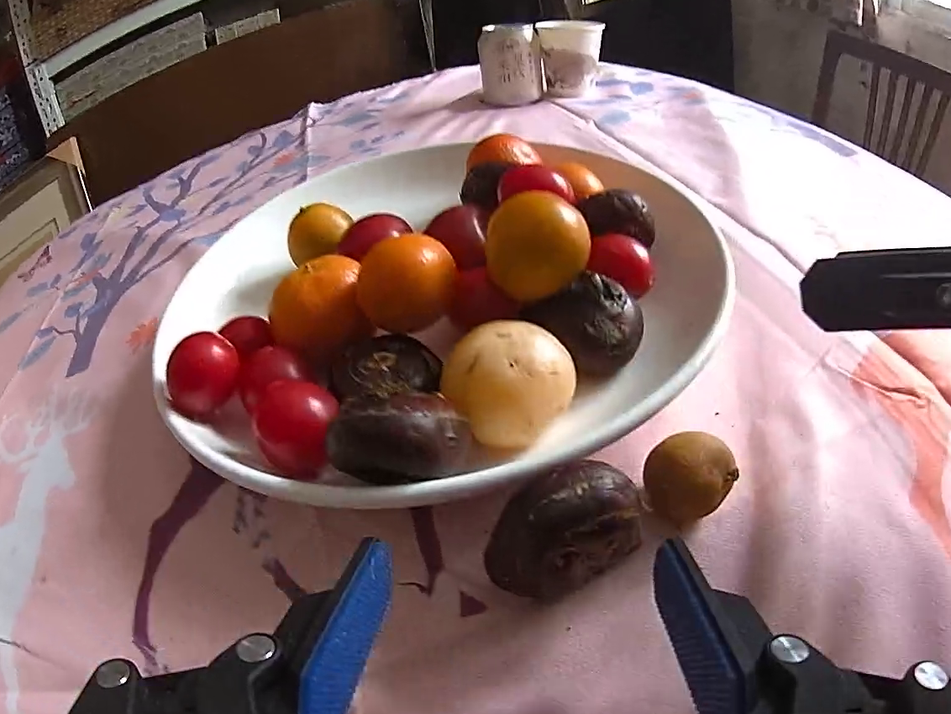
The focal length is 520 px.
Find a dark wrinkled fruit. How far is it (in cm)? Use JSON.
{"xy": [568, 527], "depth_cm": 11.8}
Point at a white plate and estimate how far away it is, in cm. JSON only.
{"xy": [689, 307], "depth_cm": 19.1}
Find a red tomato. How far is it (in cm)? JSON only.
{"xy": [199, 376], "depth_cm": 15.6}
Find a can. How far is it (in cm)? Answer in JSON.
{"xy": [507, 49], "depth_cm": 42.7}
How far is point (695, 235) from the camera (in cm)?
21.4
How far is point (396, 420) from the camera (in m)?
0.127
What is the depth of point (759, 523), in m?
0.149
